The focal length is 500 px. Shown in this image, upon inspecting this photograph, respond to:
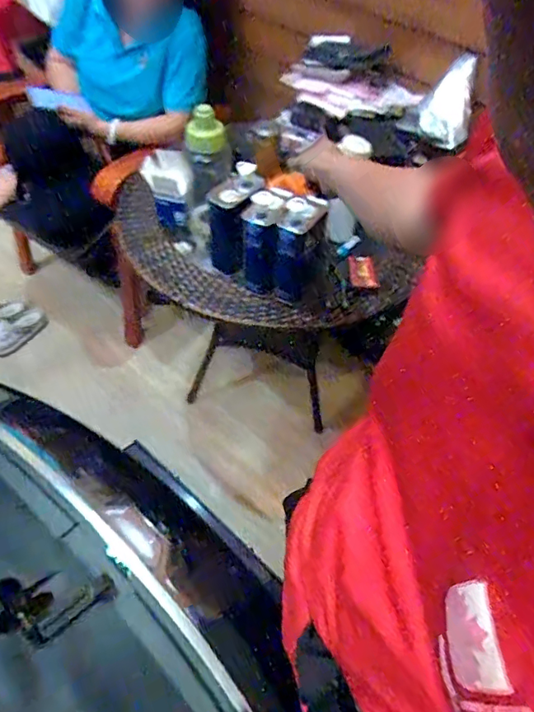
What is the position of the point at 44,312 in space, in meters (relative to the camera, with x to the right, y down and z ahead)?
(-0.839, -0.163, 1.902)

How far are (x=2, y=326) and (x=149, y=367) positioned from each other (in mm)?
541

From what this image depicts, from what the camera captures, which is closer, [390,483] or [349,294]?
[390,483]

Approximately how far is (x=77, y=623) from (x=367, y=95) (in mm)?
1299

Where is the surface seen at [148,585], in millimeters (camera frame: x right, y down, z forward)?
(-174, 337, 740)

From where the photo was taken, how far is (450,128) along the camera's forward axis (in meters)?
1.218

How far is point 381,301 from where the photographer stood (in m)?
1.247

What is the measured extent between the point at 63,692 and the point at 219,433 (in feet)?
3.860

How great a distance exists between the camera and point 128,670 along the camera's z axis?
2.153 feet

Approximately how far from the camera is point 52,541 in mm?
741

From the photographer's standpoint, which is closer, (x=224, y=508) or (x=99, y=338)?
(x=224, y=508)

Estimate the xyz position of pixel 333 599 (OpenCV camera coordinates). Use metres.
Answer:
(0.050, 0.185, 0.383)

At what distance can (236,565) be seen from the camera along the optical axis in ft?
2.726

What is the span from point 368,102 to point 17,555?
4.078 ft

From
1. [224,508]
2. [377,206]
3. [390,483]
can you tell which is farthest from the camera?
[224,508]

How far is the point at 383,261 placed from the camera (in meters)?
1.221

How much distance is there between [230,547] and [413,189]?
2.953 ft

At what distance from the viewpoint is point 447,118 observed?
122.3 centimetres

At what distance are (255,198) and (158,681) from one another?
77.7 cm

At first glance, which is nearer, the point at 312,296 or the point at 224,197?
the point at 224,197

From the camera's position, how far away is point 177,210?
3.932 feet

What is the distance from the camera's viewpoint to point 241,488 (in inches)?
68.54

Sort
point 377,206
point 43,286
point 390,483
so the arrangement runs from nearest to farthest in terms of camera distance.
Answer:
point 390,483
point 377,206
point 43,286
